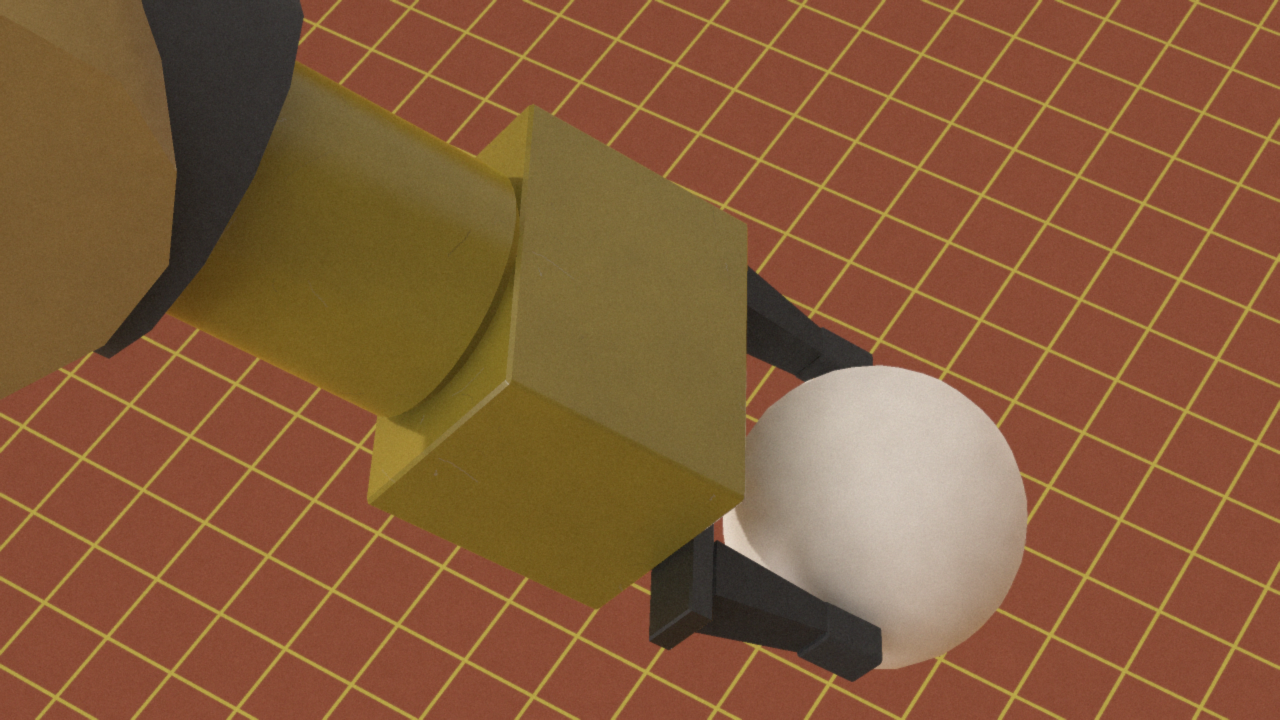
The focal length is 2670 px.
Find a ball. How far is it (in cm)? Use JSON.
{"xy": [885, 505], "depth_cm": 55.5}
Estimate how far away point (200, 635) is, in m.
0.82
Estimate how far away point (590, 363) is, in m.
0.52
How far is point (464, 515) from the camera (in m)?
0.53
